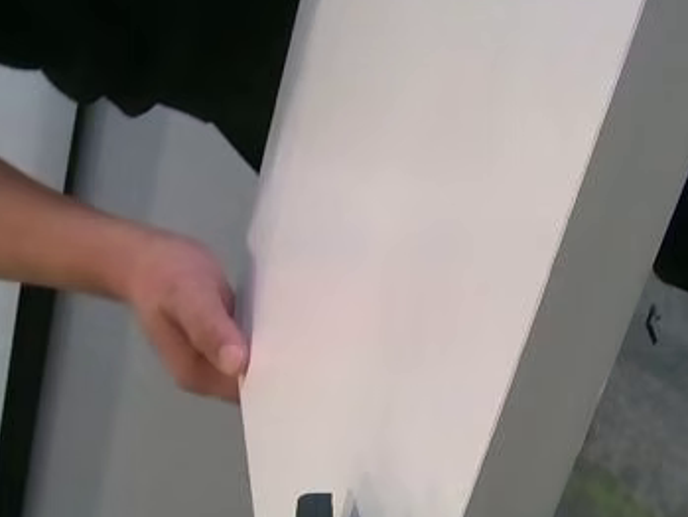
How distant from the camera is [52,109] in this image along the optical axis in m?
1.148

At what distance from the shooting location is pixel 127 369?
1282 mm

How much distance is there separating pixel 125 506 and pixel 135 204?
539mm

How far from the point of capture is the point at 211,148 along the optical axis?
1.227 meters

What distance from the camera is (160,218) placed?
1.238m

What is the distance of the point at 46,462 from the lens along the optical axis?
128.6 centimetres

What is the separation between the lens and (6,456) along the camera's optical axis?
1.255 metres

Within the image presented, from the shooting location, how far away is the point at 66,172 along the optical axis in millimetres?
1179

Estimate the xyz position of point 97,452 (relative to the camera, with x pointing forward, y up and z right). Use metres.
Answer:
(1.303, -0.335, -0.424)

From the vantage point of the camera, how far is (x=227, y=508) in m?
1.386

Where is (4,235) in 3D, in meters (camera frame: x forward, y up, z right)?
(0.442, 0.013, -0.194)

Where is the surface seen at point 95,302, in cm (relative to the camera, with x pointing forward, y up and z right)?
(124.6, -7.3, -40.2)

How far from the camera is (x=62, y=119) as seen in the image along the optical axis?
115.3 centimetres
